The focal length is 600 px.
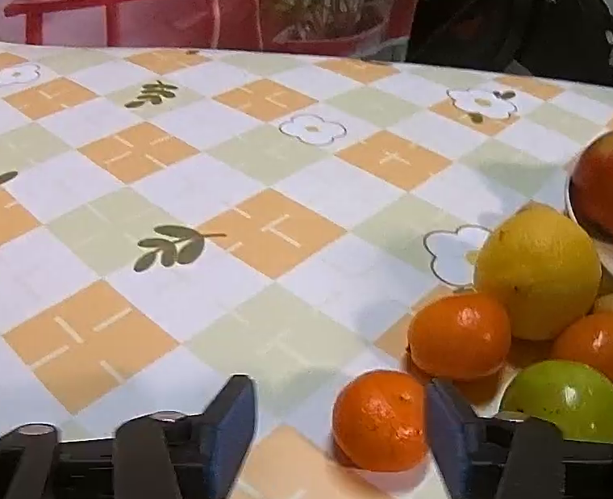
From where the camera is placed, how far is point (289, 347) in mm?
245

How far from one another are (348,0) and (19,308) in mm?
1065

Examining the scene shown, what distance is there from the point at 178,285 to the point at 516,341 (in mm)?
153

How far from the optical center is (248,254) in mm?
287

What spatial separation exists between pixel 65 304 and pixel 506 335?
0.608ft

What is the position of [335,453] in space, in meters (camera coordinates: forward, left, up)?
(0.207, -0.010, -0.073)

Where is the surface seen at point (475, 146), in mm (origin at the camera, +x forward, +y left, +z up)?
(394, -114, 70)

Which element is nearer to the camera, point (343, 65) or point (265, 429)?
point (265, 429)

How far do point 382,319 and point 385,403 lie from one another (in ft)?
0.24

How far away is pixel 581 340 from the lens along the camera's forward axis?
21.8cm

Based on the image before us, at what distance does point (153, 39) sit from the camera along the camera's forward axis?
868mm

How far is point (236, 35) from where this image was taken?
0.99 m

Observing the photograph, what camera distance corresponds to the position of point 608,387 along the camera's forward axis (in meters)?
0.19

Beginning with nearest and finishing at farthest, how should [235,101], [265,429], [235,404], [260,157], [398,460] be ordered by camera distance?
1. [235,404]
2. [398,460]
3. [265,429]
4. [260,157]
5. [235,101]

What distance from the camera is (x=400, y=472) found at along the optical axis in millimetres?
202

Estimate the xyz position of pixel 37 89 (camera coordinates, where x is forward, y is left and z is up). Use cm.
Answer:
(40.8, 20.2, 11.9)

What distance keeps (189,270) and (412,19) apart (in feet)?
4.11

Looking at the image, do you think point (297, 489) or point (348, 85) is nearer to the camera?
point (297, 489)

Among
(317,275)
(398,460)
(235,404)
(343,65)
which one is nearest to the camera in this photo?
(235,404)

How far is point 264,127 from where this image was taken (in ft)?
1.26

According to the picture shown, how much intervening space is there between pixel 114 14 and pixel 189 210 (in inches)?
24.47

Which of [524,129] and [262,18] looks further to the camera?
[262,18]

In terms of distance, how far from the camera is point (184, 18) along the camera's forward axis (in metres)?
0.89
